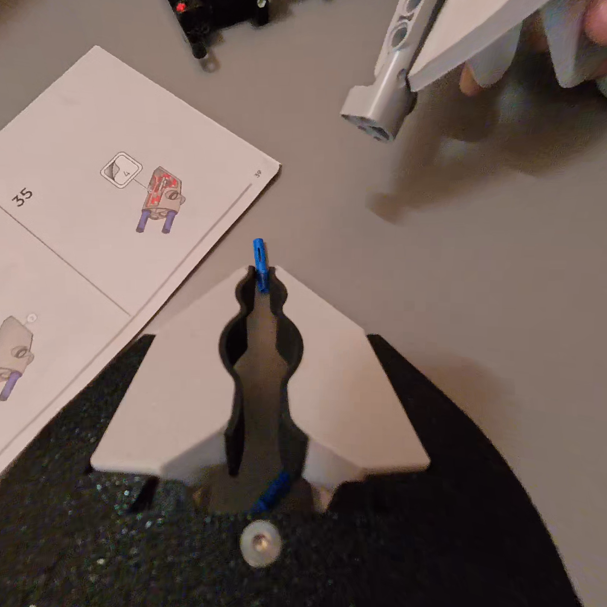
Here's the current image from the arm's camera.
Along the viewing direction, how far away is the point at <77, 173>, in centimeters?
15.7 cm
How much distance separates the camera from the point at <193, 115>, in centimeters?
17.1 cm
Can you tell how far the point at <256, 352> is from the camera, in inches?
5.7 in
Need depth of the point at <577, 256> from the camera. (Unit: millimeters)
167 mm
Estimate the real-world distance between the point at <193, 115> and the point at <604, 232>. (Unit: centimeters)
19.9 cm
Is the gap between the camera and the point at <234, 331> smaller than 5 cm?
No
